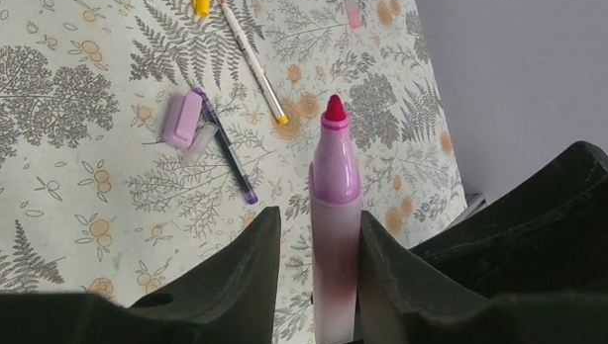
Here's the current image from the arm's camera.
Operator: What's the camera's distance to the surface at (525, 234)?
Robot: 15.3 cm.
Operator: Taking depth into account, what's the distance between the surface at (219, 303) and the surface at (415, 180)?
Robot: 57.8 cm.
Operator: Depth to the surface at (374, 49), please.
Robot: 59.0 cm.
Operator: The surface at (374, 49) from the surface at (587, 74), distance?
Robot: 33.8 cm.
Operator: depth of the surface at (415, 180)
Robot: 62.3 cm.
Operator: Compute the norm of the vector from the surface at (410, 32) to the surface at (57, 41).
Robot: 51.9 cm.
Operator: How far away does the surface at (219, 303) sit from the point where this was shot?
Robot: 7.4 cm.
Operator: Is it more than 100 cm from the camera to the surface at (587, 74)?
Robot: No.
